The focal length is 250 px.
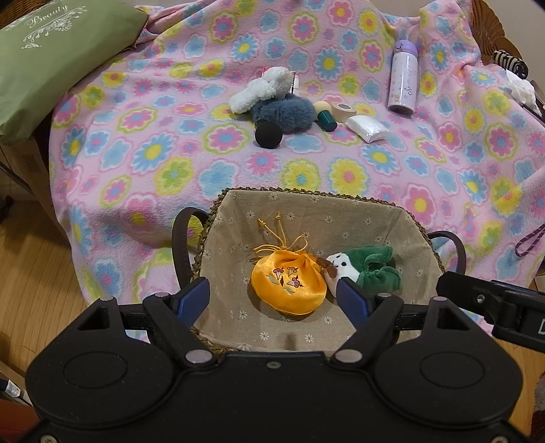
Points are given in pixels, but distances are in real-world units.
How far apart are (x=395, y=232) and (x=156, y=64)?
0.560m

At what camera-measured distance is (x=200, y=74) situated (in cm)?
45.5

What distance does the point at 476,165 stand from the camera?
0.345 metres

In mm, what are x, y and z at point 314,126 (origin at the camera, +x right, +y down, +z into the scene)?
(65, -159, 399)

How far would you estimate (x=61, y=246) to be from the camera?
80.5 centimetres

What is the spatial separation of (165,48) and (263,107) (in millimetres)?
345

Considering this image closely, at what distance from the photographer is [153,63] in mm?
425

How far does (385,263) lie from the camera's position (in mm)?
252

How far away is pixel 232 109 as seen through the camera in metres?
0.372

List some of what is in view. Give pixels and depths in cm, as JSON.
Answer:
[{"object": "basket", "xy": [375, 218], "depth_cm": 29.3}, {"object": "orange pouch", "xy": [288, 285], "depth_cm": 24.4}]

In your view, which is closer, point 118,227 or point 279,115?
point 118,227

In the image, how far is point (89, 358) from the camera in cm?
4.8

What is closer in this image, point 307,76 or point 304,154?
point 304,154

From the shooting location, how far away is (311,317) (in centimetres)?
26.3

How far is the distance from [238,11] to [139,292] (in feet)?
1.864

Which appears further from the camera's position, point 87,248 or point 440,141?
point 440,141

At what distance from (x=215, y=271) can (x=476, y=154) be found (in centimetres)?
47.6

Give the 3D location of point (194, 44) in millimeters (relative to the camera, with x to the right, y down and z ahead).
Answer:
(-184, -405, 452)
